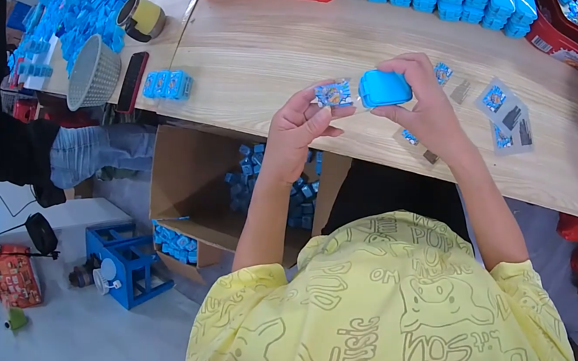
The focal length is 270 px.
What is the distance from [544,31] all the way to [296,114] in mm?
458

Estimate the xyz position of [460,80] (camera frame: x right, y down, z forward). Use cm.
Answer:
(27.1, -16.3, 34.7)

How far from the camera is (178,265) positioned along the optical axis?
1.220 m

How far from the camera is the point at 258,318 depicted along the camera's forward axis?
0.240m

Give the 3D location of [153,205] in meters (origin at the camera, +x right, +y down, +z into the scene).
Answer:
(-0.497, 0.092, 0.887)

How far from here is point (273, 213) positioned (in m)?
0.369

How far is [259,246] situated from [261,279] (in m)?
0.051

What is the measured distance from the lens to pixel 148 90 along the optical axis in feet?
1.748

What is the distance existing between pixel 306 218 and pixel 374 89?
33.14 inches

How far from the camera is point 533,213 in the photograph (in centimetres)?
81.3

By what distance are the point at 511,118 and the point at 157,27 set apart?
2.684 feet

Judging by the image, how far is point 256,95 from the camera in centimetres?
47.5

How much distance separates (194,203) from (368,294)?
0.953 metres

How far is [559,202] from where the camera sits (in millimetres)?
279

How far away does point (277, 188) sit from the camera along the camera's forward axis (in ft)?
1.146

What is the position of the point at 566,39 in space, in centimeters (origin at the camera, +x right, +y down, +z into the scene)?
(45.0, -24.0, 21.4)

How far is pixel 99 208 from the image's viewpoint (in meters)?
1.370

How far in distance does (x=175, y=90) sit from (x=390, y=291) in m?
0.515
